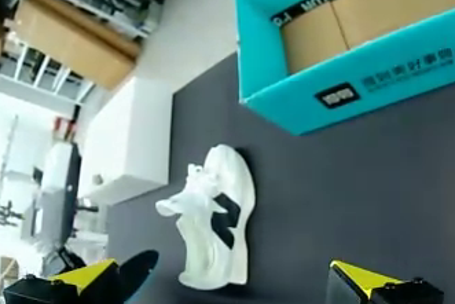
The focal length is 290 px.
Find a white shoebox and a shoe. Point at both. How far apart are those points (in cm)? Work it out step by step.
White shoebox: pixel (124, 163), depth ≈ 70.2 cm
Shoe: pixel (213, 207), depth ≈ 52.7 cm
Gap in the image plane ≈ 24.6 cm
Depth gap = 70.2 - 52.7 = 17.5 cm
Distance = √(gap in the image plane² + depth gap²) = √(24.6² + 17.5²) = 30.2 cm
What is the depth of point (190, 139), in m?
0.767
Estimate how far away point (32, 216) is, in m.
2.427
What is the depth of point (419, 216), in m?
0.338
